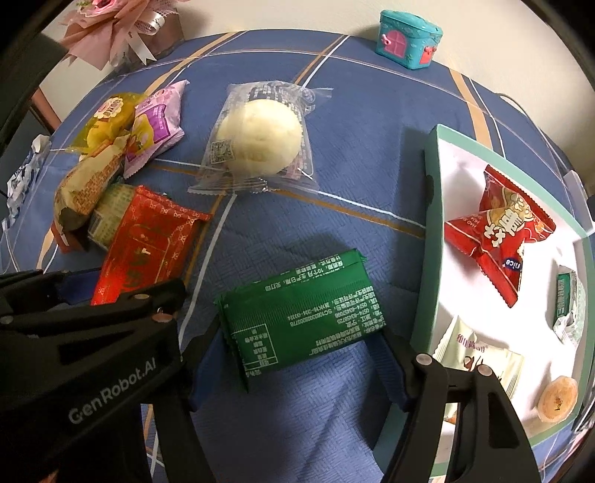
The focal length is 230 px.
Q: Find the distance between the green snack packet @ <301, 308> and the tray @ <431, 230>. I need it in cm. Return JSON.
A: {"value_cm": 9.1}
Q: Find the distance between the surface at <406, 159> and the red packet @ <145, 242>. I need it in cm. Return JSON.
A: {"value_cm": 19.2}
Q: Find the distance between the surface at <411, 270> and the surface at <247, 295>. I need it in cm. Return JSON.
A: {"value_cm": 9.5}
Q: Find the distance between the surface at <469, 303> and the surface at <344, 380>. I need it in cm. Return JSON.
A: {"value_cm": 9.4}
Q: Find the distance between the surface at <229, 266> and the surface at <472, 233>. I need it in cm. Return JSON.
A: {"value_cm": 14.8}
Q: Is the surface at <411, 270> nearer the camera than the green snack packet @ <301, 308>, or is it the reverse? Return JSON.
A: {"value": "green snack packet @ <301, 308>"}
